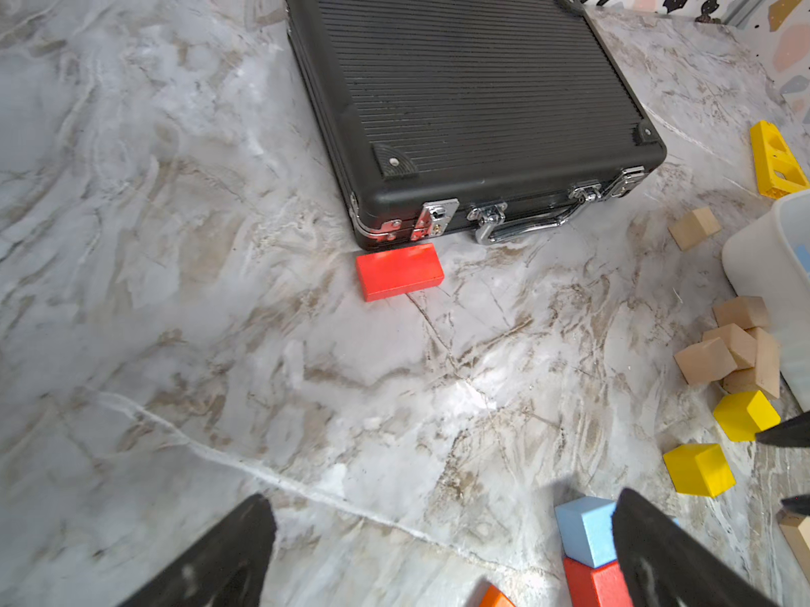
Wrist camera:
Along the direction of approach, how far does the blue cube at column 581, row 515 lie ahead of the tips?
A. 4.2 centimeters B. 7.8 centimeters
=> B
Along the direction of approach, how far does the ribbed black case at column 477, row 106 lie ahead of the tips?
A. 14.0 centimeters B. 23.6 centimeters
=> B
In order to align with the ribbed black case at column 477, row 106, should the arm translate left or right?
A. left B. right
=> B
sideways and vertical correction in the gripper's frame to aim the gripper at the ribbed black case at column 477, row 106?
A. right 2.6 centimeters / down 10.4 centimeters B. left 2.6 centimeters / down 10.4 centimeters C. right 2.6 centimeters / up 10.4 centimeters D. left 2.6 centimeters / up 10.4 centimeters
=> C
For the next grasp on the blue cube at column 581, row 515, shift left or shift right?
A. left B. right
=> B
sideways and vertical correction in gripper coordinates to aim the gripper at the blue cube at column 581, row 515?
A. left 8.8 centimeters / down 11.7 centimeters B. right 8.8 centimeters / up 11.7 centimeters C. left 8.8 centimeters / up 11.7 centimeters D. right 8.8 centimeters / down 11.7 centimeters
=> D
